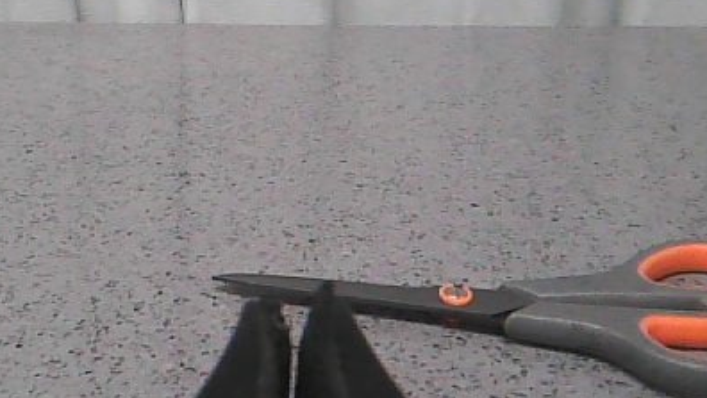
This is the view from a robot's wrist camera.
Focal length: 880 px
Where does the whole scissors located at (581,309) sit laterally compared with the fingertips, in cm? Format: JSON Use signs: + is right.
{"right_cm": 9.2}
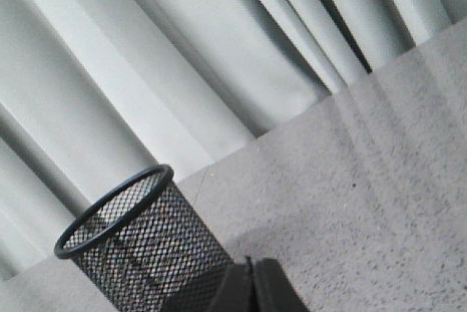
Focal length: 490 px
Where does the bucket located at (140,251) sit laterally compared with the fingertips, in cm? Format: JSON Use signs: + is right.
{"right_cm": -6.4}
